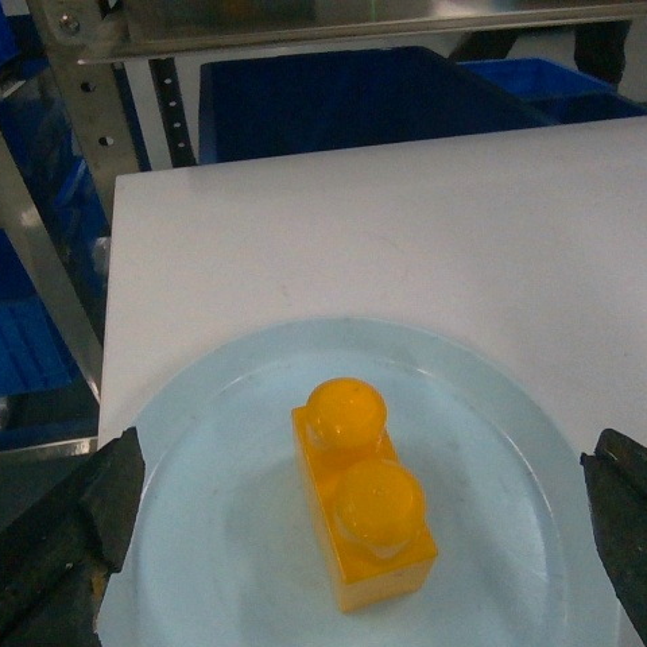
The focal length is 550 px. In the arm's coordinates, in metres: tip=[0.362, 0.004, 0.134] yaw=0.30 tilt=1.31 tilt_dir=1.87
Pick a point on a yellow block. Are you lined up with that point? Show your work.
Yellow block: at (367, 502)
Where the gripper would land if lowered straight down: (350, 602)
Gap right in the picture ~ 0.006 m
Gap up in the picture ~ 0.019 m
Picture right, in the arm's axes = (cos(yaw), sin(yaw)) = (cos(0.30), sin(0.30)) = (0.955, 0.296)
Picture up, in the arm's axes = (-sin(yaw), cos(yaw)) = (-0.296, 0.955)
Move = gap right * picture right + gap up * picture up = 0.006 * (0.955, 0.296) + 0.019 * (-0.296, 0.955) = (0.000, 0.020) m
New position = tip + move = (0.362, 0.004) + (0.000, 0.020) = (0.362, 0.024) m
Distance to move = sqrt(0.000**2 + 0.020**2) = 0.02000 m
Lined up (within 0.02 m)? 0.02000 >= 0.02, so no
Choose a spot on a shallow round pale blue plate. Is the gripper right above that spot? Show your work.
Shallow round pale blue plate: at (224, 569)
Where the gripper would land if lowered straight down: (350, 602)
Gap right in the picture ~ -0.042 m
Gap up in the picture ~ 0.022 m
Picture right, in the arm's axes = (cos(yaw), sin(yaw)) = (cos(0.30), sin(0.30)) = (0.955, 0.296)
Picture up, in the arm's axes = (-sin(yaw), cos(yaw)) = (-0.296, 0.955)
Move = gap right * picture right + gap up * picture up = -0.042 * (0.955, 0.296) + 0.022 * (-0.296, 0.955) = (-0.047, 0.009) m
New position = tip + move = (0.362, 0.004) + (-0.047, 0.009) = (0.315, 0.013) m
Distance to move = sqrt((-0.047)**2 + 0.009**2) = 0.048 m
Lined up (within 0.02 m)? 0.048 >= 0.02, so no
